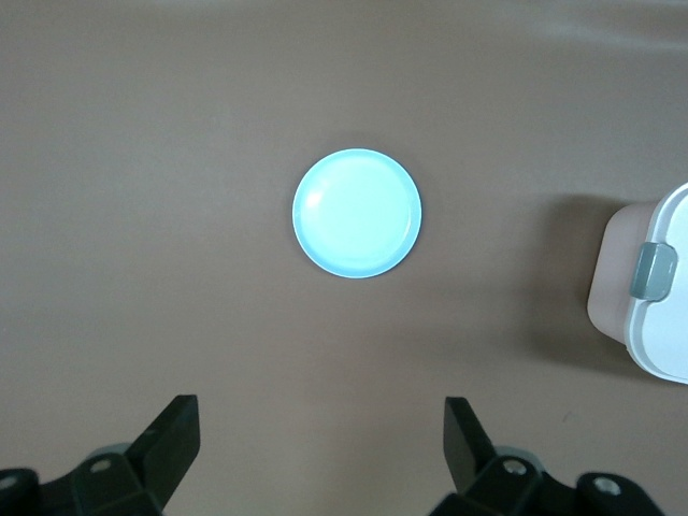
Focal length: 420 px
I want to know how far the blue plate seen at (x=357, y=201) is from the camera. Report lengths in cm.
~61.6 centimeters.

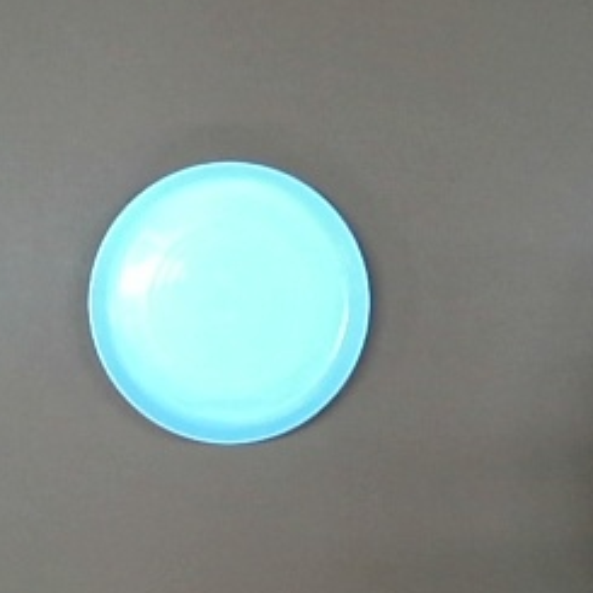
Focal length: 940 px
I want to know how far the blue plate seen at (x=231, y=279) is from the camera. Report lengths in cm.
~63.5 centimeters.

